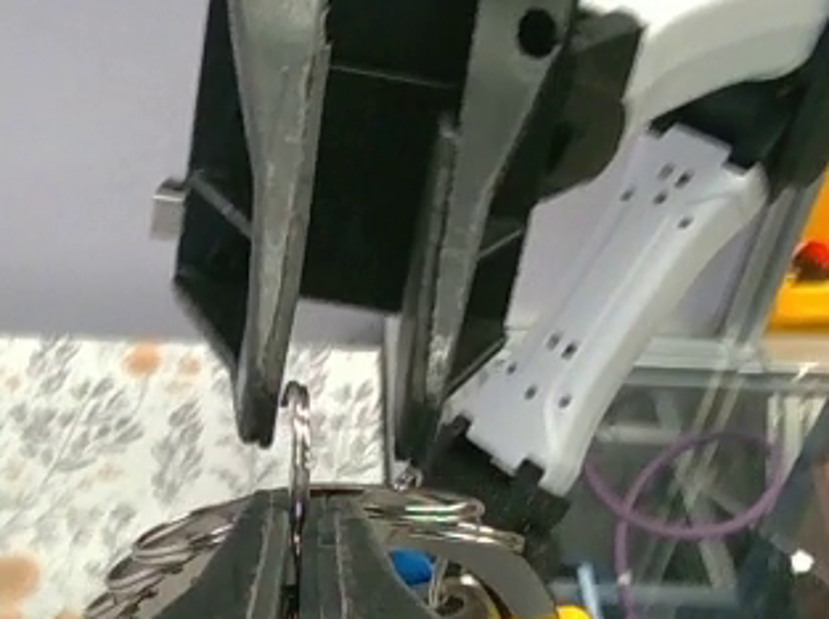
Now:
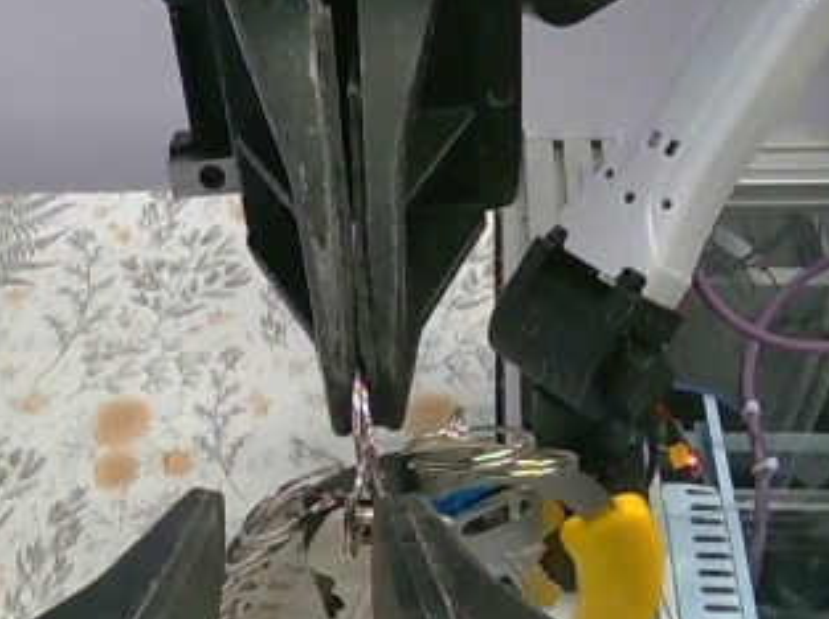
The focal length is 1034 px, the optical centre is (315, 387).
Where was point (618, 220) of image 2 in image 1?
[518, 414]
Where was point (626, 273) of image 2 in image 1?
[525, 464]
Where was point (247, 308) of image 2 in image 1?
[139, 464]
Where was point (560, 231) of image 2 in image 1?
[463, 420]
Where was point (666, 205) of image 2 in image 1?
[563, 402]
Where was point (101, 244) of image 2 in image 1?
out of view
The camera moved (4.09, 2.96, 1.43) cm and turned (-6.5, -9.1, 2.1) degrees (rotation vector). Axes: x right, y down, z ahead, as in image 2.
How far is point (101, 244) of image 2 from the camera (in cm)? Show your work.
Match in image 1: out of view, so can't triangulate
Depth: about 80.6 cm
